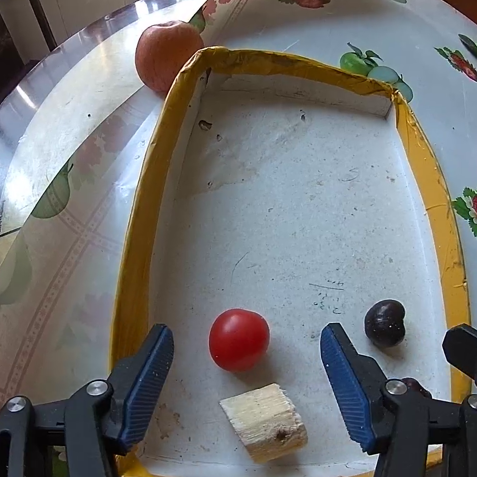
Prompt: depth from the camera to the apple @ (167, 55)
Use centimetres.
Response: around 21.2cm

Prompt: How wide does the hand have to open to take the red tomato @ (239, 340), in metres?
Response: around 0.030m

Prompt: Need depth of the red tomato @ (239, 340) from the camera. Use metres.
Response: around 0.137m

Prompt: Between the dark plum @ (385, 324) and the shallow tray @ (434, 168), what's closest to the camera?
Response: the dark plum

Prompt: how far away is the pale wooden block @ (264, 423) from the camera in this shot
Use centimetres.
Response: around 11.2cm

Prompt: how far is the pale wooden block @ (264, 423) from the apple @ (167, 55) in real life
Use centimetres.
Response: around 27.6cm

